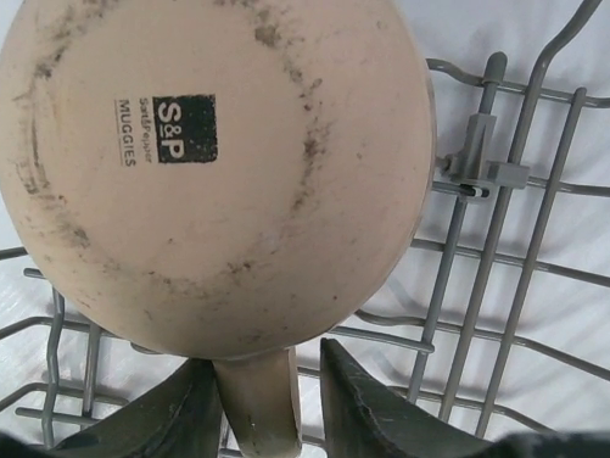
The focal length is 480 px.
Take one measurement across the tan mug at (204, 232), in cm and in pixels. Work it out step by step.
True size ≈ 8.0 cm
Edges: (18, 232), (413, 232)
Apparent size = 413 - 18 = 395 px
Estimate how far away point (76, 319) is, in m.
0.190
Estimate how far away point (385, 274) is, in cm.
9.9
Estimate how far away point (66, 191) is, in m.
0.087
